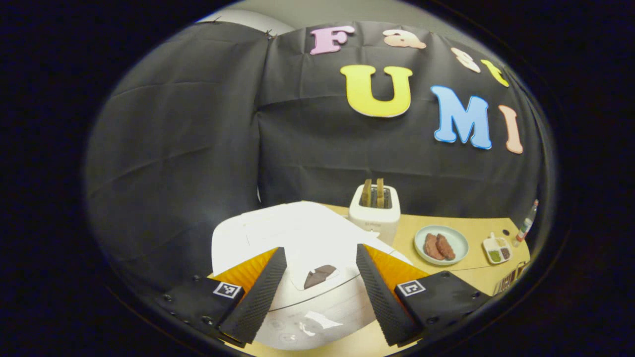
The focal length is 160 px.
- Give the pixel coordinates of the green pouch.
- Not visible
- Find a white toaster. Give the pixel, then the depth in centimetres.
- (374, 213), 37 centimeters
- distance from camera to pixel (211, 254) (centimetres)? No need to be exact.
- 68 centimeters
